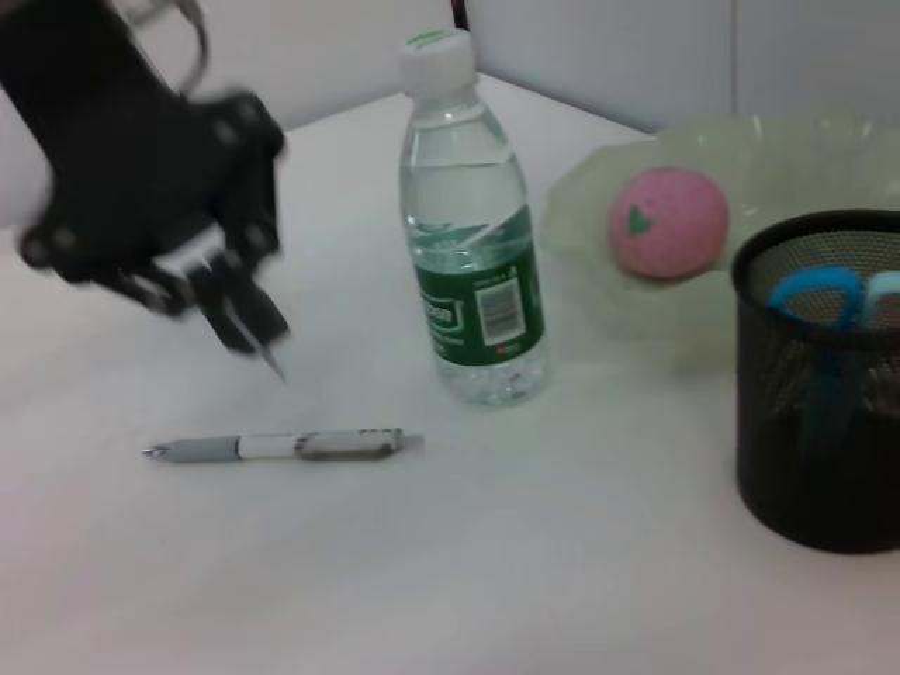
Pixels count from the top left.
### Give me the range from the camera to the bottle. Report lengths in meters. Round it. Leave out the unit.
0.38

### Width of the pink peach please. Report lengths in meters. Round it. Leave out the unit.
0.07

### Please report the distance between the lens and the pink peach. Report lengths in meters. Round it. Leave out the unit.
0.47

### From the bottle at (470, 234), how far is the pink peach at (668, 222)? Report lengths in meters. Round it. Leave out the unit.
0.15

